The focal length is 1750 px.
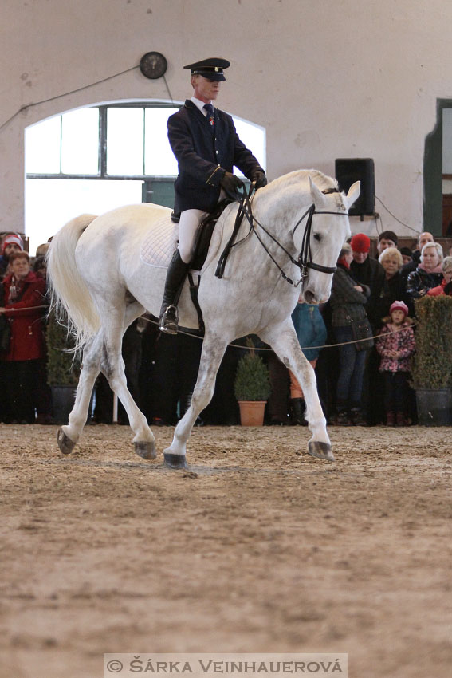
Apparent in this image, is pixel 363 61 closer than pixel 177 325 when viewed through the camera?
No

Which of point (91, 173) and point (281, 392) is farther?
point (91, 173)

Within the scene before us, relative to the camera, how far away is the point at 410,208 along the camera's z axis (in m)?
32.0

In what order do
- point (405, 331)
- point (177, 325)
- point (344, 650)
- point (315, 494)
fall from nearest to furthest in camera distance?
point (344, 650) < point (315, 494) < point (177, 325) < point (405, 331)

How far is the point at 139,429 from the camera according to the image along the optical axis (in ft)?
41.7

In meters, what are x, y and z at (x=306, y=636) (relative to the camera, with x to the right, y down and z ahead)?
(0.21, 0.78, 4.60)

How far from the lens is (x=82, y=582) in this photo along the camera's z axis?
5680 millimetres

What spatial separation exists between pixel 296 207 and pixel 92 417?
8789 millimetres

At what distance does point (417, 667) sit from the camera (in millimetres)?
4180

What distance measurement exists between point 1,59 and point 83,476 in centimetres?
2146

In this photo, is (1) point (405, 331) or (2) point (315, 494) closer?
(2) point (315, 494)

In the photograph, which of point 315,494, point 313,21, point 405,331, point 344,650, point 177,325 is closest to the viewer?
point 344,650

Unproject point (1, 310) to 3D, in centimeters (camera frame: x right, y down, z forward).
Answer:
(-251, -32, 1958)

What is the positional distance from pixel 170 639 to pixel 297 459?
8.45 meters

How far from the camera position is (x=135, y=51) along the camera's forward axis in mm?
31594

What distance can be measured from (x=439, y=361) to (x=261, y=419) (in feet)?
6.99

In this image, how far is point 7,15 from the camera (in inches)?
1230

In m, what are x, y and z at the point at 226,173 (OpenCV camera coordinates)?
(0.01, -1.13, 11.95)

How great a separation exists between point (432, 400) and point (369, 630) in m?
15.1

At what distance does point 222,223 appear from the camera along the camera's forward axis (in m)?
12.2

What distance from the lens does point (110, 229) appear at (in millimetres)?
13969

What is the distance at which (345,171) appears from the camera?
31.4 m

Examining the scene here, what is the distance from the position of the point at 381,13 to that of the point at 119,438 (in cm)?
1752
